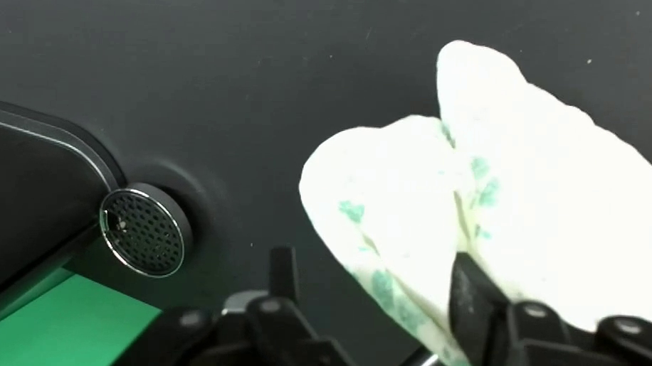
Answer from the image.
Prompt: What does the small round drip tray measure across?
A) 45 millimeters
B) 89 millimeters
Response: B) 89 millimeters

